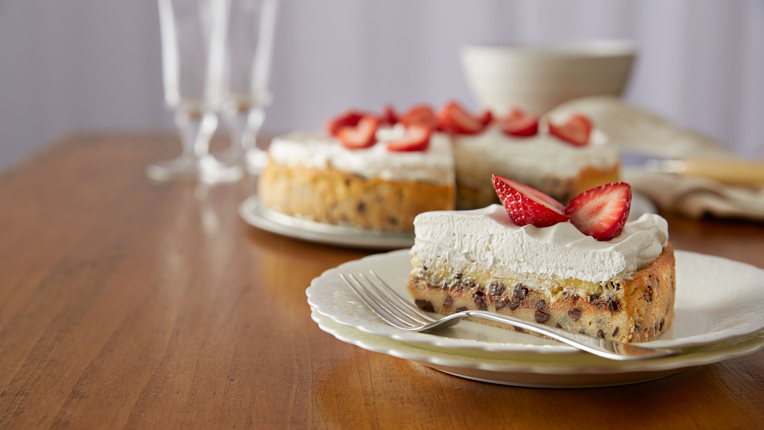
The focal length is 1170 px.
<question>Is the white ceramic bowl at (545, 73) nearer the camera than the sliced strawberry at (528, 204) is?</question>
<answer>nope</answer>
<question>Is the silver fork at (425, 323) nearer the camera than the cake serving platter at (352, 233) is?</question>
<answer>yep</answer>
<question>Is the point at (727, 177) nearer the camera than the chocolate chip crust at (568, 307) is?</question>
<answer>nope</answer>
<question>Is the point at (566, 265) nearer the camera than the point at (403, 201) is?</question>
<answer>yep</answer>
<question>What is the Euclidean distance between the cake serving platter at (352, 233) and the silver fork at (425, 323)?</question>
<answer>9.3 inches</answer>
